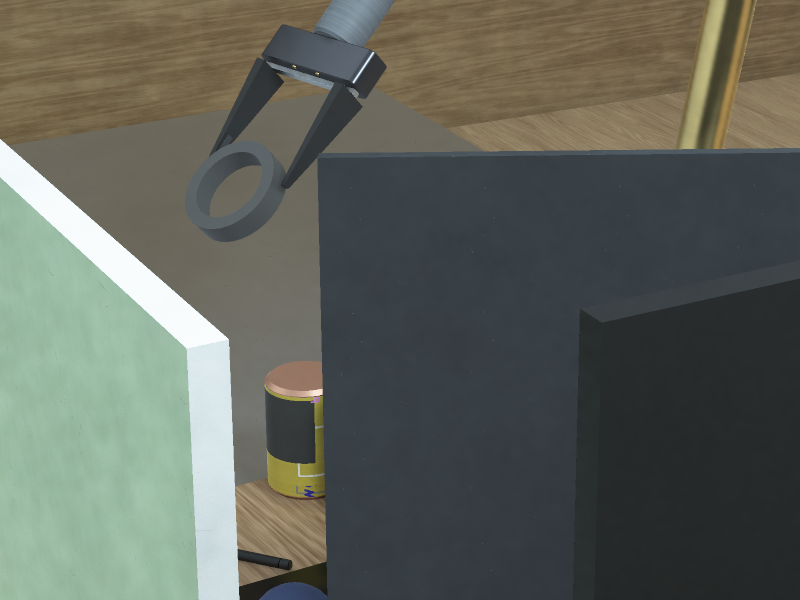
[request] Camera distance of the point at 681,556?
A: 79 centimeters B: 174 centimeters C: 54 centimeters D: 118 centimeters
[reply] D
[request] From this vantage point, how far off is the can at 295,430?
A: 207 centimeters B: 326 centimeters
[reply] A
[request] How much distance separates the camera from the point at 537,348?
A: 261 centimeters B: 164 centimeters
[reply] B
